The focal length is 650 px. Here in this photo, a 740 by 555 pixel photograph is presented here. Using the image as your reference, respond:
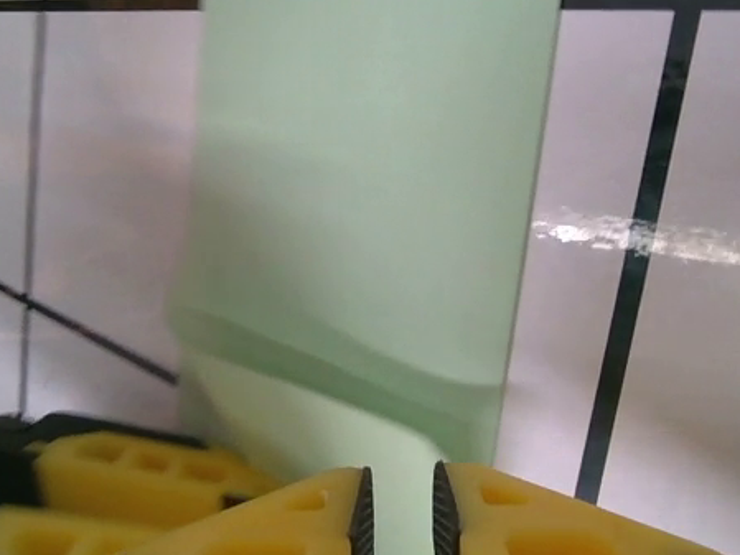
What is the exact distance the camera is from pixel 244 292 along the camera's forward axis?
6.35 inches

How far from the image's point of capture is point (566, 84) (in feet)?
0.354

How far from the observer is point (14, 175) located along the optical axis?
231mm

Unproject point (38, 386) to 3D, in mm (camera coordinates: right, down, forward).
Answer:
(-115, 38, 230)

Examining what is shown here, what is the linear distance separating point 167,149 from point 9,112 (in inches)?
3.66

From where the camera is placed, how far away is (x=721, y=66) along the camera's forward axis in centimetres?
9.3

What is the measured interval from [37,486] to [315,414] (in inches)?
2.37

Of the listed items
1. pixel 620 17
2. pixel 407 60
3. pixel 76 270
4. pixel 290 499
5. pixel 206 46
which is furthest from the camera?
pixel 76 270

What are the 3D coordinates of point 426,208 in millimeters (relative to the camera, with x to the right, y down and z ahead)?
(11, -14, 127)

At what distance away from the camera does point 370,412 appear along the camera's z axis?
0.459 feet

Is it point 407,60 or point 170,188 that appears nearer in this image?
point 407,60

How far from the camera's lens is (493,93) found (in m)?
0.116

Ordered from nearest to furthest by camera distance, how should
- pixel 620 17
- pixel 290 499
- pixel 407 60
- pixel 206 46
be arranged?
pixel 290 499, pixel 620 17, pixel 407 60, pixel 206 46

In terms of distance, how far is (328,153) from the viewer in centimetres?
14.1

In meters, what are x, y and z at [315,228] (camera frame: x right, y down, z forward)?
(-0.012, -0.011, 0.145)

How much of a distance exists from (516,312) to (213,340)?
0.281 ft

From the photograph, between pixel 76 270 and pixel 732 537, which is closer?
pixel 732 537

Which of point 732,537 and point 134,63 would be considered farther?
point 134,63

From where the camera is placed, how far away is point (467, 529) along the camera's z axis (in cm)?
7.1

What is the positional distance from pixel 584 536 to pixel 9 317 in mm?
231

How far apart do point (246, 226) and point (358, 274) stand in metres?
0.036

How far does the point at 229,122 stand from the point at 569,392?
0.334 ft

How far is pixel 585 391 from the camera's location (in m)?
0.110
